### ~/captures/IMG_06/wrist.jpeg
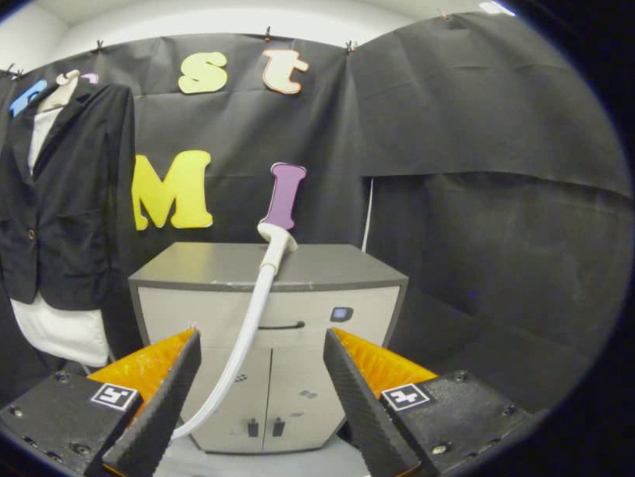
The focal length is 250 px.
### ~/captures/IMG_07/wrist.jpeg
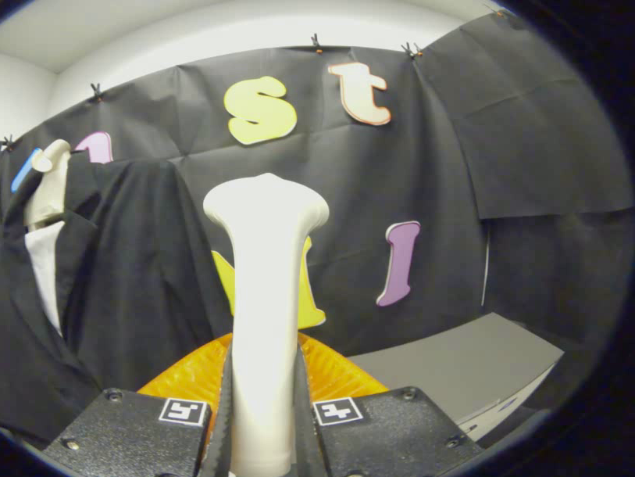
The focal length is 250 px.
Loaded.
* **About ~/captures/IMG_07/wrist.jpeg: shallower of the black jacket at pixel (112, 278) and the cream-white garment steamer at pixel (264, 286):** the cream-white garment steamer
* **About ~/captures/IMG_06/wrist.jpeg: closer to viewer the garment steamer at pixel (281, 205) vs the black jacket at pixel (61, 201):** the black jacket
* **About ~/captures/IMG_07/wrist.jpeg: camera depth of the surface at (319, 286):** 68.4 cm
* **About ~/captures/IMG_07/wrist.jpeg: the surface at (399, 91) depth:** 66.5 cm
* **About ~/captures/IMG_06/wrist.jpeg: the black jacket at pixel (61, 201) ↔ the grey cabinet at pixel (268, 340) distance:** 55.0 cm
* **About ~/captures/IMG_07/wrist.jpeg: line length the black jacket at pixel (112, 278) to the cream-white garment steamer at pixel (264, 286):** 21.7 cm
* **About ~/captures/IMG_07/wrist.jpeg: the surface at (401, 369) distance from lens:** 41.6 cm
